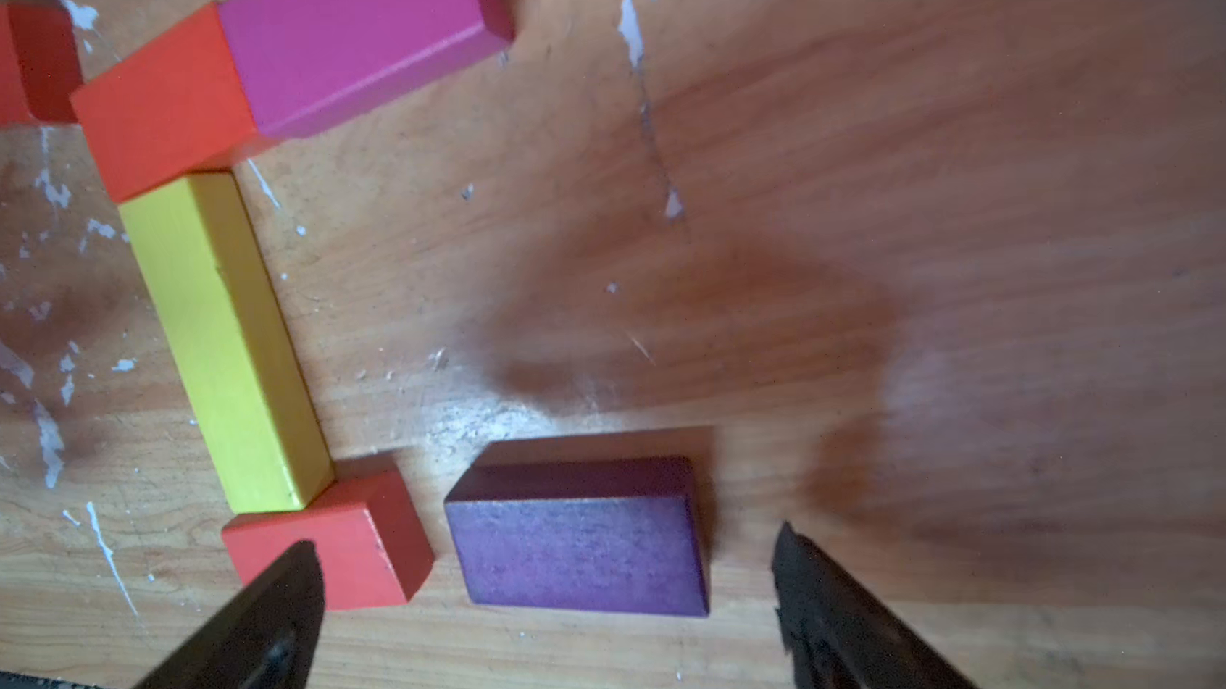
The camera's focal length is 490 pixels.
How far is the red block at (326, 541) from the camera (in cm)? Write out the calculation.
Actual size ≈ 3.0 cm
Edge pixels: (312, 501), (349, 608)
Size in pixels = √((349 − 312)² + (608 − 501)²) = 113 px
Depth = focal length × actual size / size in pixels = 490 × 3.0 / 113 = 13.0 cm
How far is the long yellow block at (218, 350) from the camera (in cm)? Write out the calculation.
Actual size ≈ 3.2 cm
Edge pixels: (178, 365), (285, 327)
Size in pixels = √((285 − 178)² + (365 − 327)²) = 114 px
Depth = focal length × actual size / size in pixels = 490 × 3.2 / 114 = 13.8 cm
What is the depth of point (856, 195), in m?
0.092
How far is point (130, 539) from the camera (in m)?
0.193
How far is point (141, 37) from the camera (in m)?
0.137
